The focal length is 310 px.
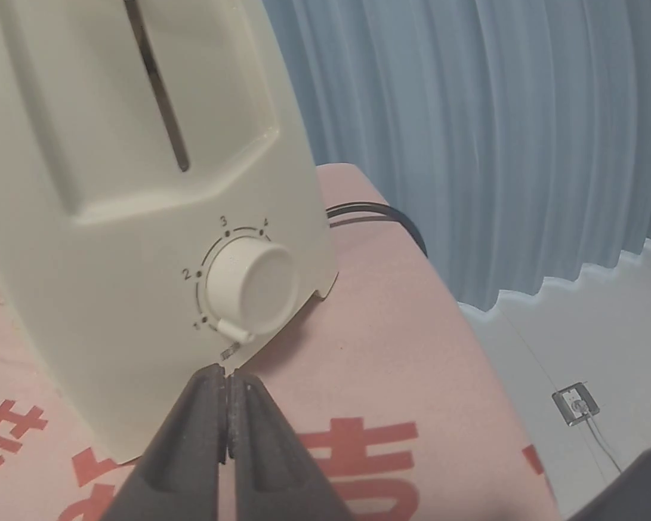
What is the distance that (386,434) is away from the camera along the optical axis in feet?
0.28

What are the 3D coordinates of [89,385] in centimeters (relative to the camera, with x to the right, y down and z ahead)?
(-5.8, 3.6, 6.3)

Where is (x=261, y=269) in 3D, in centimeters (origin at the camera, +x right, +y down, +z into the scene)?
(-1.8, 0.3, 8.5)

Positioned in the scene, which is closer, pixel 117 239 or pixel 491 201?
pixel 117 239

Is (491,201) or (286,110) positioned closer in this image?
(286,110)

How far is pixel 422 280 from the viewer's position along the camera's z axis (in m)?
0.15

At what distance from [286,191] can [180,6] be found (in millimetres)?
72

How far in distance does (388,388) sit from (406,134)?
0.82 meters

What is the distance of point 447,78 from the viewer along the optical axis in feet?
2.35

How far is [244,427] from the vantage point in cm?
6.7

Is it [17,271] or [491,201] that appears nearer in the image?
[17,271]

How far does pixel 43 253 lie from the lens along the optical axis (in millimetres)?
48

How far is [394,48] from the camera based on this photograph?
2.167 feet

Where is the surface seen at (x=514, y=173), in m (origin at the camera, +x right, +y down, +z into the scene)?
(0.583, -0.235, 0.889)

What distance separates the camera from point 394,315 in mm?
128

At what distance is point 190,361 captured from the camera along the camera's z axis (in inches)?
3.37

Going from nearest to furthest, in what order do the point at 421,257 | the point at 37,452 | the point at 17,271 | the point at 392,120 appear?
the point at 17,271
the point at 37,452
the point at 421,257
the point at 392,120

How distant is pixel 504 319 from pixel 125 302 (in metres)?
1.34

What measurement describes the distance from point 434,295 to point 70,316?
5.20 inches

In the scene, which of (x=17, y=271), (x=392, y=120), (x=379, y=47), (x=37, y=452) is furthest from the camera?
(x=392, y=120)

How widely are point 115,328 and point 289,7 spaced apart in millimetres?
809

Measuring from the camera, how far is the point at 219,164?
8.9 centimetres
